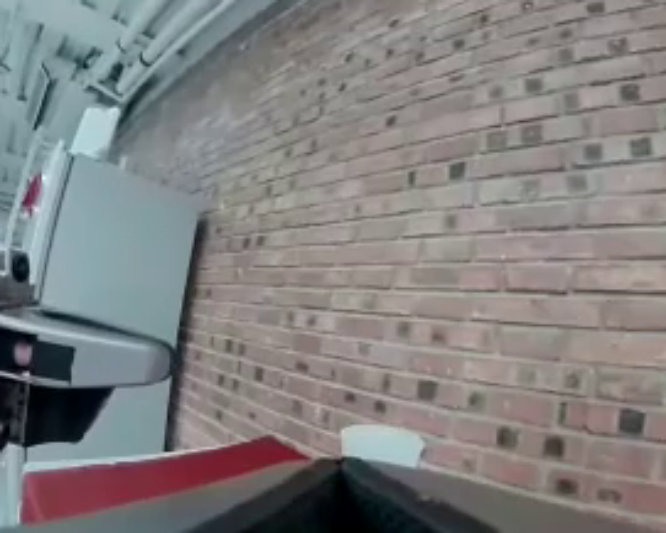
the spot at pixel x=222, y=212 to the vase near x=382, y=450 dist: 122.5 centimetres.
farther from viewpoint the vase near x=382, y=450 vs the spot at pixel x=195, y=185: The spot at pixel x=195, y=185.
depth reading for the spot at pixel x=222, y=212: 138.2 centimetres.
closer: the spot at pixel x=566, y=389 or the spot at pixel x=197, y=423: The spot at pixel x=566, y=389.
